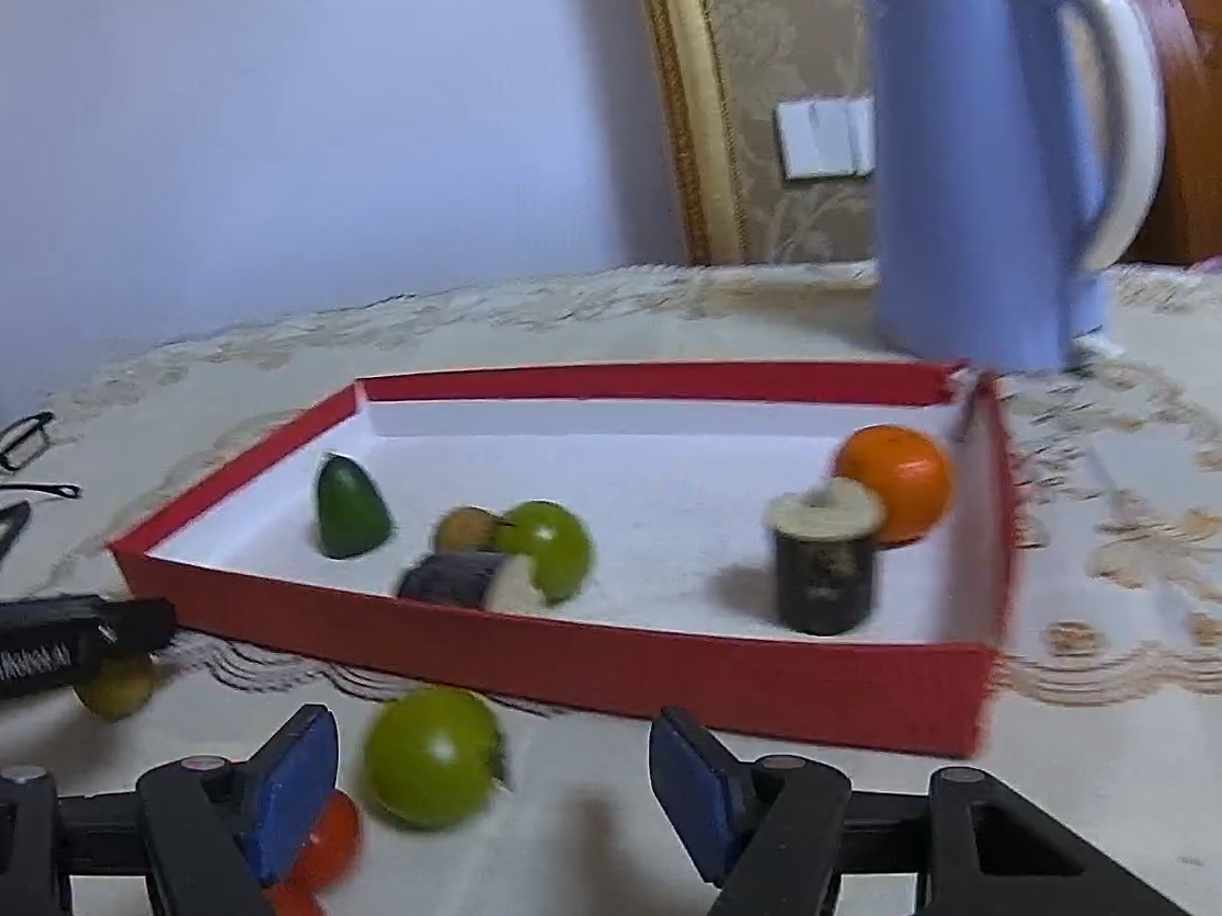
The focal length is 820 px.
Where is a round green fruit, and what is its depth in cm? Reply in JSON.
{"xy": [433, 747], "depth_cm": 18.5}
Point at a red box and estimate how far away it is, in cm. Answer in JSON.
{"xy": [676, 456], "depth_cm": 34.8}
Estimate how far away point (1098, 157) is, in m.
0.31
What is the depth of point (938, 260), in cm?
37.2
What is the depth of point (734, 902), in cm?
6.5
